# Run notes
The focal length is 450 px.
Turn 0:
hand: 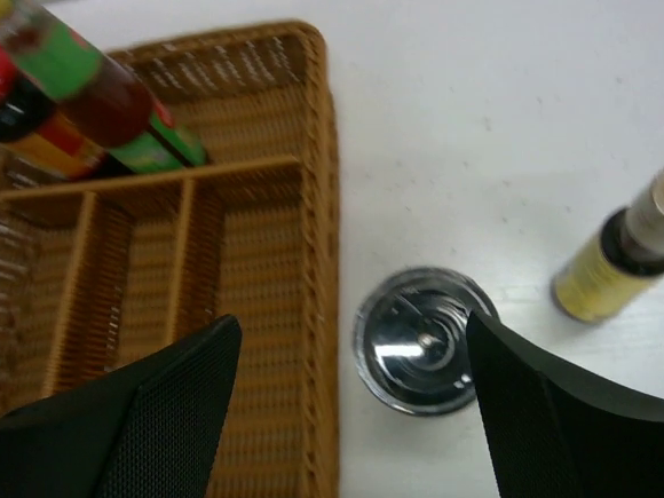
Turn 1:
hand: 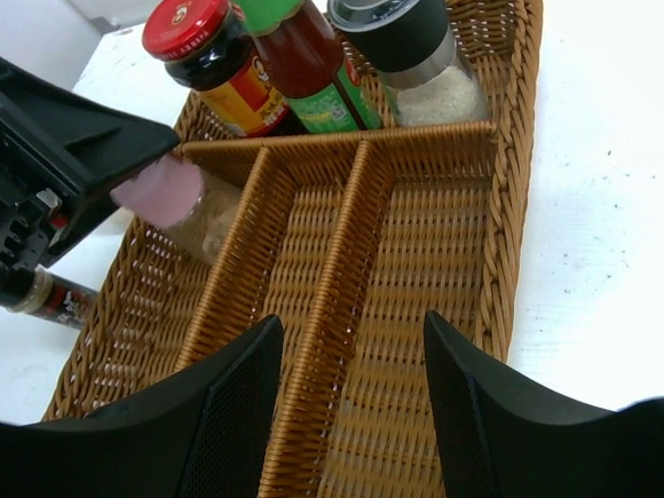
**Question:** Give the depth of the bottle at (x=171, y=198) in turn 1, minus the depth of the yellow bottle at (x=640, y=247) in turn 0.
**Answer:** 4.0in

